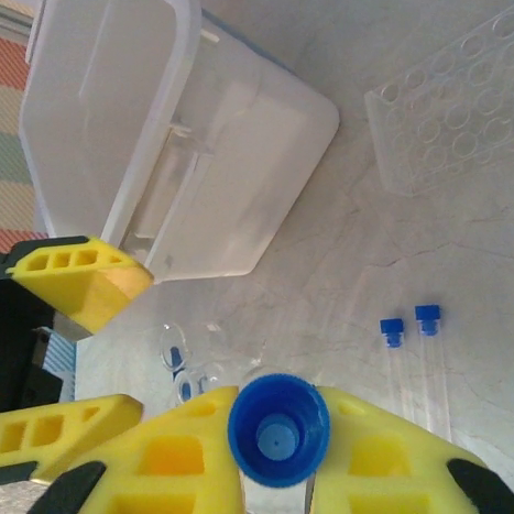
From the lens, the blue cap located at (279, 432) is about three inches away.
